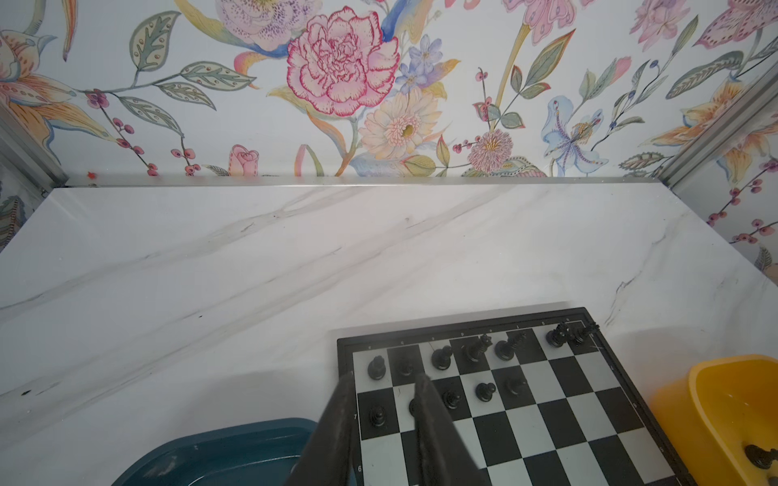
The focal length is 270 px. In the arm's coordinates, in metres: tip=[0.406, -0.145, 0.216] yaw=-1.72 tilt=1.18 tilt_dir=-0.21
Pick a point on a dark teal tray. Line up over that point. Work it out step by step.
Dark teal tray: at (244, 454)
Where the gripper would land: (354, 453)
Gap right in the image ≈ -0.092 m
Gap up in the image ≈ -0.001 m
Image right, in the arm's axes = (cos(yaw), sin(yaw)) = (cos(-1.72), sin(-1.72)) = (-0.149, -0.989)
Image up, in the arm's axes = (-sin(yaw), cos(yaw)) = (0.989, -0.149)
Move = gap right × image right + gap up × image up = -0.092 × (-0.149, -0.989) + (-0.001) × (0.989, -0.149) = (0.013, 0.091) m
Goal = tip + move = (0.406, -0.145) + (0.013, 0.091) = (0.419, -0.054) m
Length of the move = √(0.013² + 0.091²) = 0.092 m
Already lined up (within 0.02 m)? 0.092 ≥ 0.02, so no
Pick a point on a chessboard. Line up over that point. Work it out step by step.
Chessboard: at (552, 417)
Where the gripper would land: (354, 453)
Gap right in the image ≈ 0.193 m
Gap up in the image ≈ 0.024 m
Image right, in the arm's axes = (cos(yaw), sin(yaw)) = (cos(-1.72), sin(-1.72)) = (-0.149, -0.989)
Image up, in the arm's axes = (-sin(yaw), cos(yaw)) = (0.989, -0.149)
Move = gap right × image right + gap up × image up = 0.193 × (-0.149, -0.989) + 0.024 × (0.989, -0.149) = (-0.005, -0.194) m
Goal = tip + move = (0.406, -0.145) + (-0.005, -0.194) = (0.401, -0.339) m
Length of the move = √((-0.005)² + (-0.194)²) = 0.194 m
Already lined up (within 0.02 m)? 0.194 ≥ 0.02, so no
